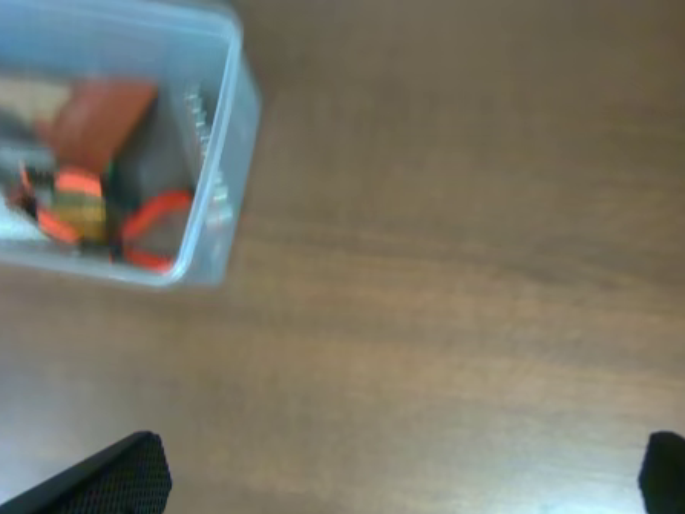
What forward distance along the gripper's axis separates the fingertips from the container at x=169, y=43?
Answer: 332 mm.
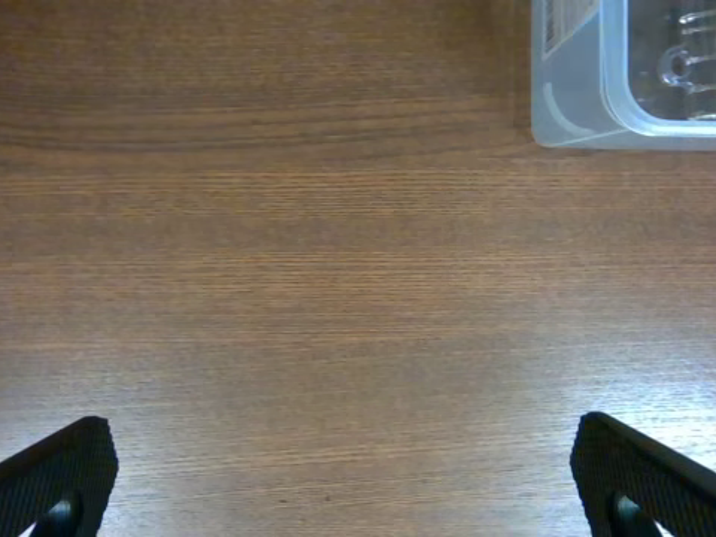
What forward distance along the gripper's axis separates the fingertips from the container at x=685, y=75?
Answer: 222 mm.
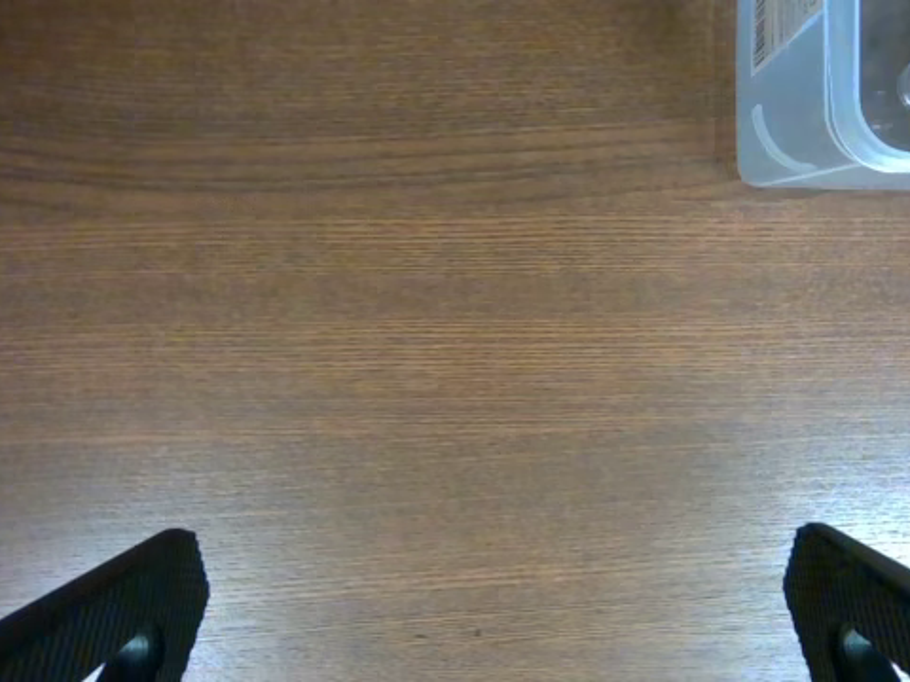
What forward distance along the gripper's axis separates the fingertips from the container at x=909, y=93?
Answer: 222 mm.
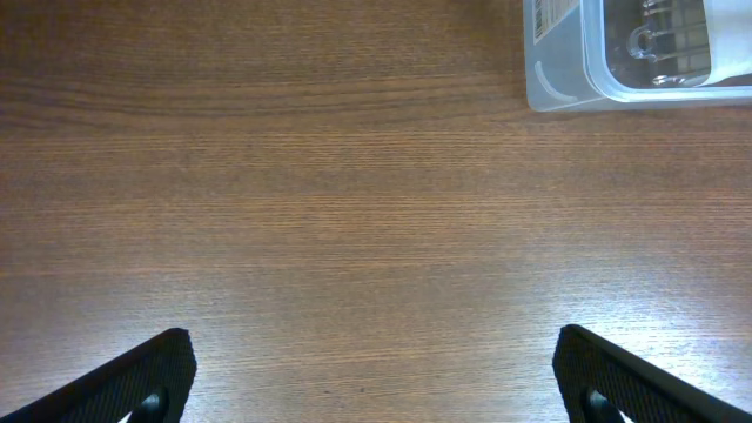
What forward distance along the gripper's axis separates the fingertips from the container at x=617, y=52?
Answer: 222 mm.
